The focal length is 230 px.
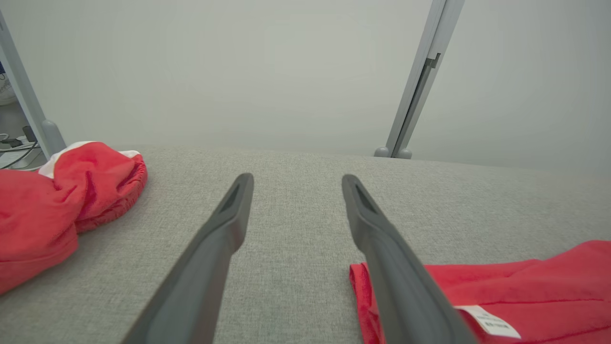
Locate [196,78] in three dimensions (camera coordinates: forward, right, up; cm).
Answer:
(57.2, -26.6, 21.6)

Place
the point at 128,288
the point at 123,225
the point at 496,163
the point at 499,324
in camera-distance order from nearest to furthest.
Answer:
the point at 499,324, the point at 128,288, the point at 123,225, the point at 496,163

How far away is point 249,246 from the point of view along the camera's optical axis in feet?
0.663

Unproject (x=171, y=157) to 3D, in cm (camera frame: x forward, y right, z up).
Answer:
(32.3, -18.5, 1.1)

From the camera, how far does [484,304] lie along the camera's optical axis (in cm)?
16.3

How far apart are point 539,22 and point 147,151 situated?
0.841 m

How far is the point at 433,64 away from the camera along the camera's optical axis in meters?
0.558

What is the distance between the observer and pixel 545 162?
0.700 metres

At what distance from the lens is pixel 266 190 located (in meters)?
0.272

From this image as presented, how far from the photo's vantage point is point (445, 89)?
1.919 ft

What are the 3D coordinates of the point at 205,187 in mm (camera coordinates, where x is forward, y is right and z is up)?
(267, -114, -25)

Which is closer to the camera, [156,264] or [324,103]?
[156,264]

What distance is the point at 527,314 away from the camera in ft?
0.521

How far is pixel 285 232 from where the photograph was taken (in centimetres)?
21.9

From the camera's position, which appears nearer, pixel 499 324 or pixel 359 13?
pixel 499 324

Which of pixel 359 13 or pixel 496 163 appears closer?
pixel 359 13

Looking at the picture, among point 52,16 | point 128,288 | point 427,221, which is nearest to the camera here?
point 128,288

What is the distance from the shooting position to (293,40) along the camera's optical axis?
0.527 meters

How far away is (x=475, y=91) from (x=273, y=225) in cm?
64.3

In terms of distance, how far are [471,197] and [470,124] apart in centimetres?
44.9

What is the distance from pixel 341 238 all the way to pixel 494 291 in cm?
12.2

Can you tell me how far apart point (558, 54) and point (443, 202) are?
60.8cm
